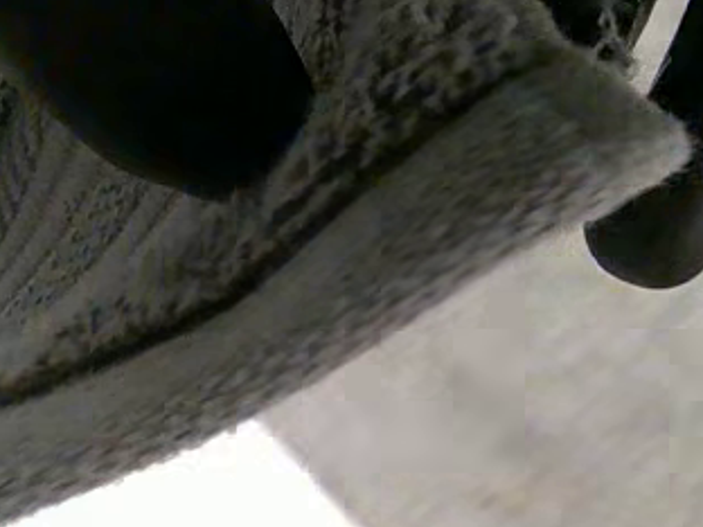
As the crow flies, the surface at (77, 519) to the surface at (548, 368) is 35.2 centimetres.
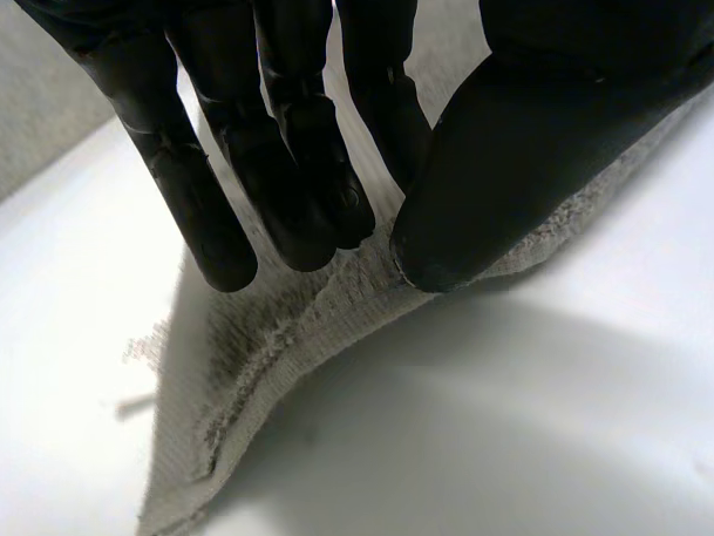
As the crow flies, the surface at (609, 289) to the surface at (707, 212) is 5.0 centimetres.
